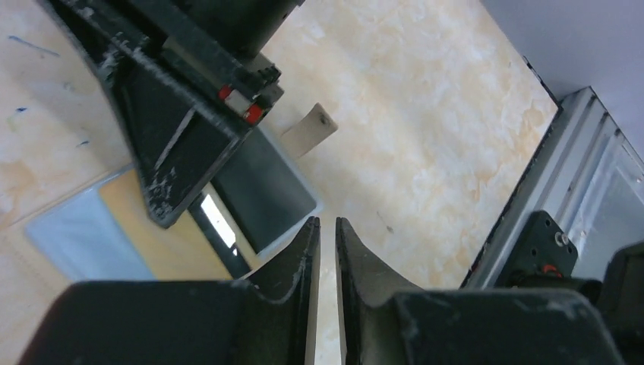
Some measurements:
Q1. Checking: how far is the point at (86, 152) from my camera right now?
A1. About 18.9 cm.

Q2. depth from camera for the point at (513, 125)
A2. About 35.7 cm.

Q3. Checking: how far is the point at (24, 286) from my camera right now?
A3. About 16.7 cm.

